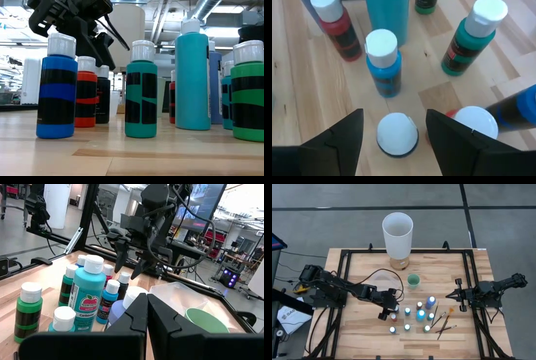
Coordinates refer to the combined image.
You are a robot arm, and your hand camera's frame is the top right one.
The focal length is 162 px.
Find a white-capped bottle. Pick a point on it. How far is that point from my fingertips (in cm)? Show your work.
Where the fingertips would meet: pixel (399, 116), depth: about 11.0 cm
White-capped bottle: pixel (396, 134), depth: about 11.2 cm
Ahead = object depth - fingertip depth = 11.2 - 11.0 = 0.2 cm
Right of the fingertips: about -0.2 cm
Down from the fingertips: about 1.4 cm
Straight-line distance = sqrt(ahead^2 + right^2 + down^2) = sqrt(0.2^2 + (-0.2)^2 + 1.4^2) = 1.4 cm
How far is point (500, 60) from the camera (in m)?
0.220
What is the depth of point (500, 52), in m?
0.224
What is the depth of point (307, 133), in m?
0.210
